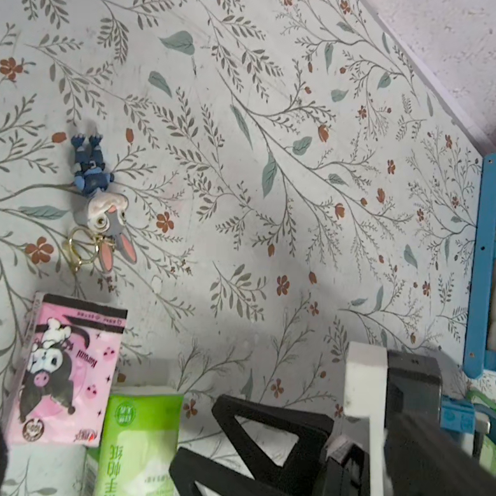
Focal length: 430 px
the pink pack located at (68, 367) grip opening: 2.1 inches
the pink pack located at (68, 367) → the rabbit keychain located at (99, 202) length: 3.5 inches
